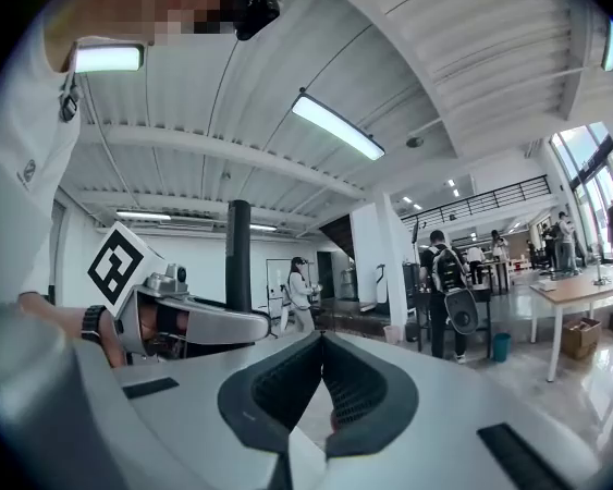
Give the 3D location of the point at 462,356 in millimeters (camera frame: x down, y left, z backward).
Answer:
(1212, -1670, -1096)

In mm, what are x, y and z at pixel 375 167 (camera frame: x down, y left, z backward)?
(-1287, -1093, -2412)

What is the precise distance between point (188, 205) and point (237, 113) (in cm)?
224.0

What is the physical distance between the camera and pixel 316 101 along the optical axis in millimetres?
1103

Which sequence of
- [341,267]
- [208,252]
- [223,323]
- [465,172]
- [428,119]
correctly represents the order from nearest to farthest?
[223,323]
[428,119]
[465,172]
[208,252]
[341,267]

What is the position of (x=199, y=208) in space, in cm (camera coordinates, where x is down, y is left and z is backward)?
(-74.3, 215.1, -303.0)

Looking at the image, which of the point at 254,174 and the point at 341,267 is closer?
the point at 254,174

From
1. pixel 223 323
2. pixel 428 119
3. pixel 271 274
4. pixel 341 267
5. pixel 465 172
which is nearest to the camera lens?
pixel 223 323

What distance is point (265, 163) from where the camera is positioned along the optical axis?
79.34 inches

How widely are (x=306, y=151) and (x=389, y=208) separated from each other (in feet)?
5.727

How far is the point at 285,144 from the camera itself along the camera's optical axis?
6.357 feet

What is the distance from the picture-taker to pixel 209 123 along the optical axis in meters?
1.474

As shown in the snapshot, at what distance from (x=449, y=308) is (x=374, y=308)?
2202 millimetres

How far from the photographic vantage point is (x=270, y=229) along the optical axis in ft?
13.272

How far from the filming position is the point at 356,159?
88.62 inches

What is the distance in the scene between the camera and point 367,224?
3.584 meters

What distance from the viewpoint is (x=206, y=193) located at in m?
2.837

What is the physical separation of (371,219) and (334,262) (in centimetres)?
237.6

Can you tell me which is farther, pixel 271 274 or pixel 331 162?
pixel 271 274

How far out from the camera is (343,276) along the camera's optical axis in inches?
190.12

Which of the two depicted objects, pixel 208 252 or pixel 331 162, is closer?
pixel 331 162

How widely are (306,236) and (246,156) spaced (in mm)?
3607
